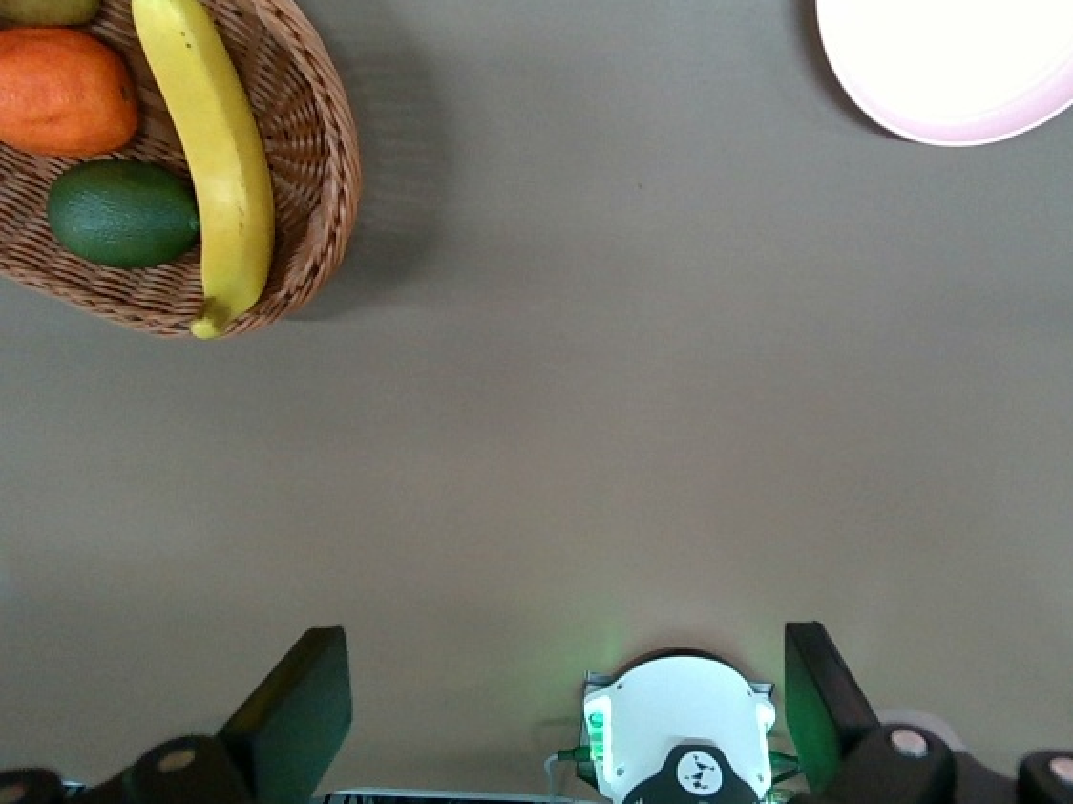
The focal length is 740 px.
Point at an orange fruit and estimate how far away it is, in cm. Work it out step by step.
Pixel: (65, 84)
Edges: (69, 29), (69, 155)
Size in pixels = 155 - 29 = 126 px
True size ≈ 6.6 cm
Distance from the camera = focal length * true size / size in pixels = 740 * 6.6 / 126 = 38.8 cm
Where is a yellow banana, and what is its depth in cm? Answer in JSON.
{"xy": [184, 48], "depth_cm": 39.0}
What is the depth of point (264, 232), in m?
0.451
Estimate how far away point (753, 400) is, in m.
0.568
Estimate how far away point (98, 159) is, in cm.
44.7
